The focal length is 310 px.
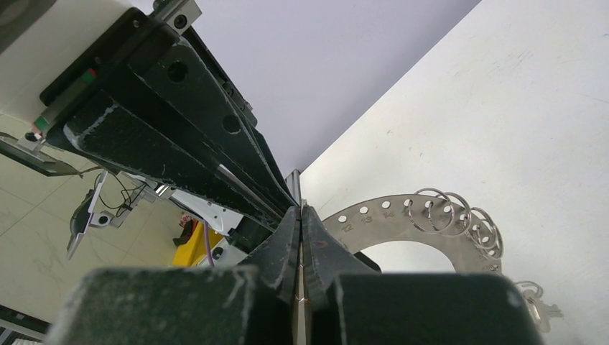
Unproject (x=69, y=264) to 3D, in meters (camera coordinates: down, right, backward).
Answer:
(0.688, -1.824, -2.375)

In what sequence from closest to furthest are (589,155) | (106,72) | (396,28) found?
1. (106,72)
2. (589,155)
3. (396,28)

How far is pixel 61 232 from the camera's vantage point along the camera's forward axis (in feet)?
8.055

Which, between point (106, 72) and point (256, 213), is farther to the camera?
point (256, 213)

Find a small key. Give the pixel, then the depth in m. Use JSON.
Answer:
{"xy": [541, 310], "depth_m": 0.256}

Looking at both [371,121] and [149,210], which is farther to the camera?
[149,210]

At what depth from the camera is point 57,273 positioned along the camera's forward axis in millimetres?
2273

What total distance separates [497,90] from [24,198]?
3.152 m

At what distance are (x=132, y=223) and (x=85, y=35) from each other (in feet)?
11.227

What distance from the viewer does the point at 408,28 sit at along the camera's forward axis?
70.3 centimetres

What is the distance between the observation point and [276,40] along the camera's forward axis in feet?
2.283

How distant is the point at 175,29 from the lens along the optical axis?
0.123 metres

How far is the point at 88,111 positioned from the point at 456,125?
1.607ft

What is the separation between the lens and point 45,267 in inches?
88.04

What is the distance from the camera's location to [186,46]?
0.113 m

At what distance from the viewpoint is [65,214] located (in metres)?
2.560

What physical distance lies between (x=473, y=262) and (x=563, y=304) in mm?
139

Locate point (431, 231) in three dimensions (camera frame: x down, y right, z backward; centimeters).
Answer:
(3.2, 7.2, -17.5)
